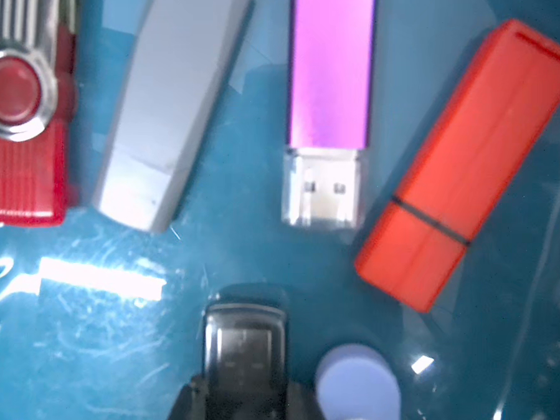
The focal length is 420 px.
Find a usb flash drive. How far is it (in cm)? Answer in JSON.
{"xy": [334, 2], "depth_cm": 8.3}
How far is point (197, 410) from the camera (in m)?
0.08
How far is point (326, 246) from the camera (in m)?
0.10
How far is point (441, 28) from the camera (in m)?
0.09
